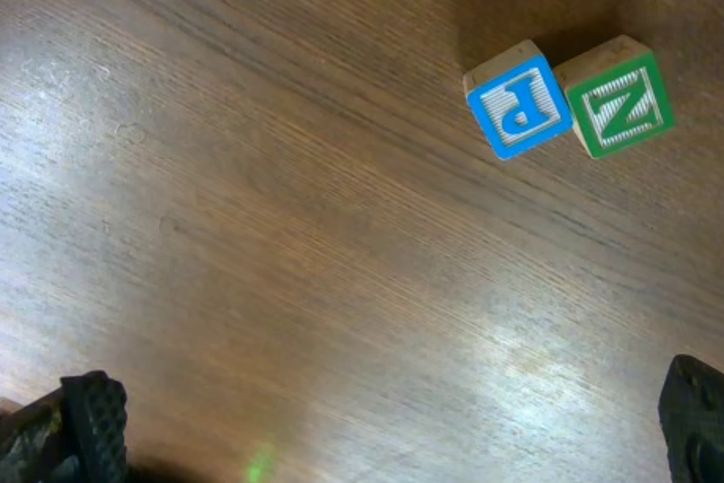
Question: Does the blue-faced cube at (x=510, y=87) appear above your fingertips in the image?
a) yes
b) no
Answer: a

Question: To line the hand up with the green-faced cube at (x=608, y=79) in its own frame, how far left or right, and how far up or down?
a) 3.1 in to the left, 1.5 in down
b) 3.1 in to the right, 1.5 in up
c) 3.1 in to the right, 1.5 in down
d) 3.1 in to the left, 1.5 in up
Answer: b

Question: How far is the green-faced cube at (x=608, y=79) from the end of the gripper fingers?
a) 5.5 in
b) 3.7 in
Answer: a

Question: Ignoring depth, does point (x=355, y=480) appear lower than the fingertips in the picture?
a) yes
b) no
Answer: a

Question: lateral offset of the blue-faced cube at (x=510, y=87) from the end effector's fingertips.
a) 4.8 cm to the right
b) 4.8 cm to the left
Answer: a

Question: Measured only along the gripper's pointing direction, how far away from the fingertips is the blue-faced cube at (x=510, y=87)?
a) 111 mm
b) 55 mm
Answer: a

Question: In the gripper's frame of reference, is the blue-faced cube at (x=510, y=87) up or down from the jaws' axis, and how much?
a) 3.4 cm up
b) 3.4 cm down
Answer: a

